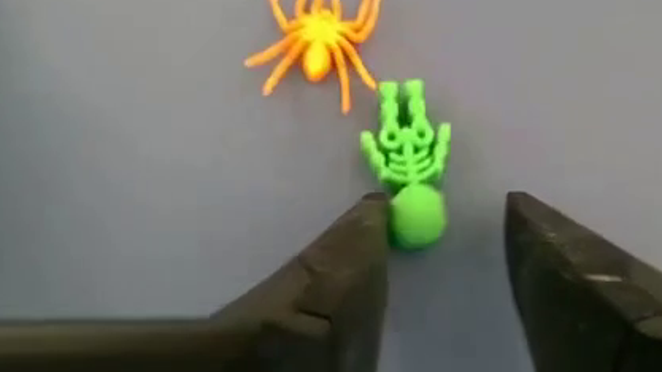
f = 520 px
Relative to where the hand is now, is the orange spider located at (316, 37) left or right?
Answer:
I'd say left.
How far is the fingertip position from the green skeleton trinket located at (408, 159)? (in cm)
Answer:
About 1.5 cm.
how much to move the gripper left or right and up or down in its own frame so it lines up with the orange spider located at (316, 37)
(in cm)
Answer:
It's 3.0 cm to the left and 3.4 cm up in the gripper's frame.
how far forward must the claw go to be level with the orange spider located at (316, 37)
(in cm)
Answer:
About 2.4 cm, forward only.
